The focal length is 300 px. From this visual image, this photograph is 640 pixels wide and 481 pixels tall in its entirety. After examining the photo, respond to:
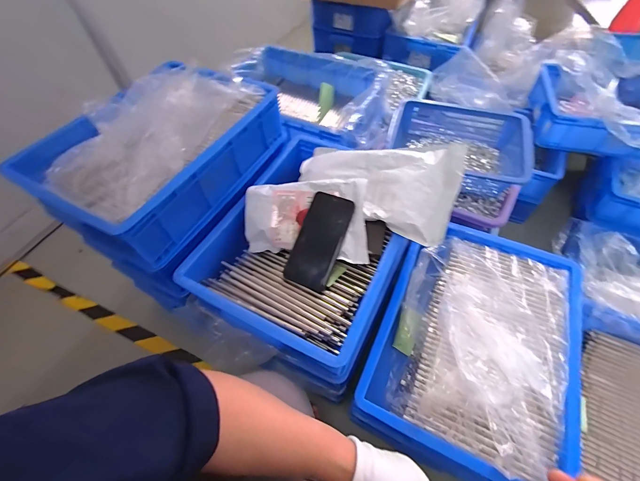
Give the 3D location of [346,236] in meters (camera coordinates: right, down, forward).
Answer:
(0.044, -0.008, 0.513)

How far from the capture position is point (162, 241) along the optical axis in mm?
484

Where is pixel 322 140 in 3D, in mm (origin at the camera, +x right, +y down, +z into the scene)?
(5, -232, 706)

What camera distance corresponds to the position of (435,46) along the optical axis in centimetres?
112.2

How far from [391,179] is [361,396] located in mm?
356

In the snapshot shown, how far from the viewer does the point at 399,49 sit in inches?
46.11

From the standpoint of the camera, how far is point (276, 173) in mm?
627

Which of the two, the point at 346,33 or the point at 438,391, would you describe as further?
the point at 346,33

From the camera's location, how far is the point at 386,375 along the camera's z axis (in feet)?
1.858

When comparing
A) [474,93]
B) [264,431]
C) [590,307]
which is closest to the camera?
[264,431]

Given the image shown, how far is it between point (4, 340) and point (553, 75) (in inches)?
74.07

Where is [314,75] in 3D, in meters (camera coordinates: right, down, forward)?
(-0.017, -0.489, 0.901)

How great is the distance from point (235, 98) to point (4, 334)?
1.031m

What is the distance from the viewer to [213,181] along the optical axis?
53.3cm

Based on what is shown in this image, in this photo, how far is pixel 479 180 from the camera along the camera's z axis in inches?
28.15

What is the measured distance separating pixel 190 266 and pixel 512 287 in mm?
572

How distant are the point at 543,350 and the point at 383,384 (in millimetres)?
270

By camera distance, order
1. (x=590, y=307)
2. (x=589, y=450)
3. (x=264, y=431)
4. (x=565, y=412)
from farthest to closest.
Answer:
(x=590, y=307) > (x=589, y=450) > (x=565, y=412) > (x=264, y=431)

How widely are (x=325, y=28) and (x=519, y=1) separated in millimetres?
779

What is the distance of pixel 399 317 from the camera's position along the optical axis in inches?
24.04

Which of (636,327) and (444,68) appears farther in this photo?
(444,68)

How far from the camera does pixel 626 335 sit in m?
0.634

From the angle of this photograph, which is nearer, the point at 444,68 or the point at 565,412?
the point at 565,412
